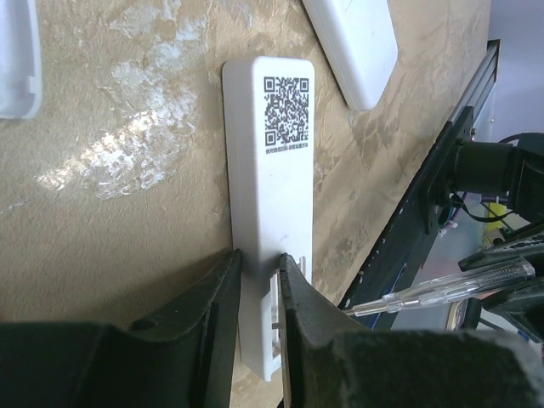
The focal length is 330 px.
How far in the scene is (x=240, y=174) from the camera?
0.132m

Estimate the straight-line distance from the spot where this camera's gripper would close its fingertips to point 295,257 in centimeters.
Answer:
1.8

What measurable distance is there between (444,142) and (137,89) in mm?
385

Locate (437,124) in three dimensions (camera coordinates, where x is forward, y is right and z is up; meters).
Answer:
(0.379, 0.184, 0.095)

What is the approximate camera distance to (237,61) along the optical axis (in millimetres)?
119

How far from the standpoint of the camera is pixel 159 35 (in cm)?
10.7

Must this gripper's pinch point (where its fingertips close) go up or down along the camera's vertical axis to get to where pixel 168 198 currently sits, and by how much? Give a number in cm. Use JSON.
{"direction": "up", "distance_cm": 2.7}

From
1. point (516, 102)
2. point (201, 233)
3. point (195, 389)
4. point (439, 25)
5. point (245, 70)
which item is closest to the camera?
point (195, 389)

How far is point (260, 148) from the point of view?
12.4 centimetres

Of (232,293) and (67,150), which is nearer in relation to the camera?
(67,150)

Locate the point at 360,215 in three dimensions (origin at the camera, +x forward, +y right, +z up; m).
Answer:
(0.258, 0.065, -0.007)

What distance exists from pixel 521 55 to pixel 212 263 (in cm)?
65.7

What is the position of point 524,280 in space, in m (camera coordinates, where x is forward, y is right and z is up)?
(0.153, 0.116, -0.035)

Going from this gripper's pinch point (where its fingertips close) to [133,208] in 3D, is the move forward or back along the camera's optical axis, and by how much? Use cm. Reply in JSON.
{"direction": "back", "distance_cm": 3.7}

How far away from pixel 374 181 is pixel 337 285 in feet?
0.286

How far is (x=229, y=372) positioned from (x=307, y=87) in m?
0.118

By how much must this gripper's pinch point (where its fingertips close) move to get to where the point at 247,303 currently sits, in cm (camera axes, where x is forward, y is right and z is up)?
(0.5, -0.6, -2.0)

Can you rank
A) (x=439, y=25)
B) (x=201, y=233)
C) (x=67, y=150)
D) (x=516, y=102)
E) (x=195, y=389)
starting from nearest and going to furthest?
(x=195, y=389) < (x=67, y=150) < (x=201, y=233) < (x=439, y=25) < (x=516, y=102)

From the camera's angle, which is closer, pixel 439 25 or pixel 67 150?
pixel 67 150

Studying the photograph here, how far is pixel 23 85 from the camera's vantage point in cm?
7.8

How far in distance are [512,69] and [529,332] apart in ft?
1.846

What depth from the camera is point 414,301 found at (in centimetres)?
19.2

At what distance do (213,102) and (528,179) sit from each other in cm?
35.7

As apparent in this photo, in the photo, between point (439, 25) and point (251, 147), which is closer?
point (251, 147)

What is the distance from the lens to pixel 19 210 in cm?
8.6

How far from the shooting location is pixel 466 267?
160 mm

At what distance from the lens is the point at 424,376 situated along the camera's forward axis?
30 mm
